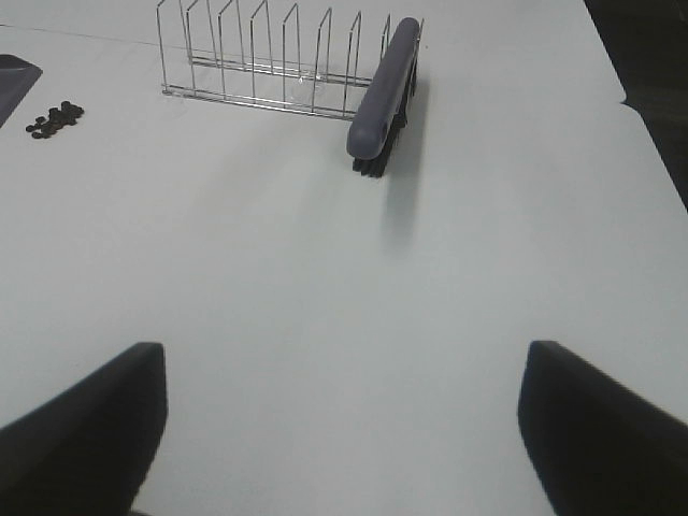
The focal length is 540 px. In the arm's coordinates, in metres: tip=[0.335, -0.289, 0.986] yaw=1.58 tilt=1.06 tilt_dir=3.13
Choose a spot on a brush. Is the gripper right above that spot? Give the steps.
Brush: at (384, 91)
Going straight down, the gripper lands: below the picture
Error right in the picture ≈ 0.049 m
Error up in the picture ≈ 0.336 m
Picture right, in the arm's axes = (cos(yaw), sin(yaw)) = (cos(1.58), sin(1.58)) = (-0.009, 1.000)
Picture up, in the arm's axes = (-sin(yaw), cos(yaw)) = (-1.000, -0.009)
Move = error right × picture right + error up × picture up = 0.049 × (-0.009, 1.000) + 0.336 × (-1.000, -0.009) = (-0.336, 0.046) m
Target = tip + move = (0.335, -0.289) + (-0.336, 0.046) = (-0.001, -0.243) m
Distance to move = √((-0.336)² + 0.046²) = 0.339 m
Lined up (within 0.02 m)? 0.339 ≥ 0.02, so no
